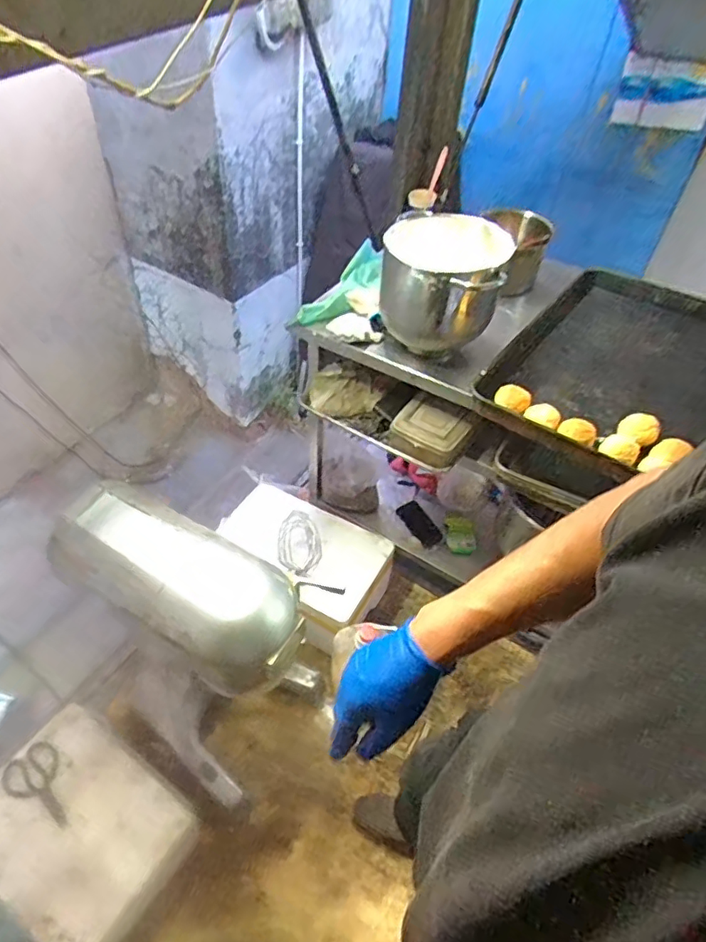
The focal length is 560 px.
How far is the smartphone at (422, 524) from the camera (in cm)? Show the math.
Opposite edges: (402, 504), (436, 546)
Actual size across the view ≈ 14.9 cm
Apparent size = sqrt((436 - 402)^2 + (546 - 504)^2) = 54 px
Depth = focal length * actual size / apparent size = 560 * 14.9 / 54 = 154.5 cm
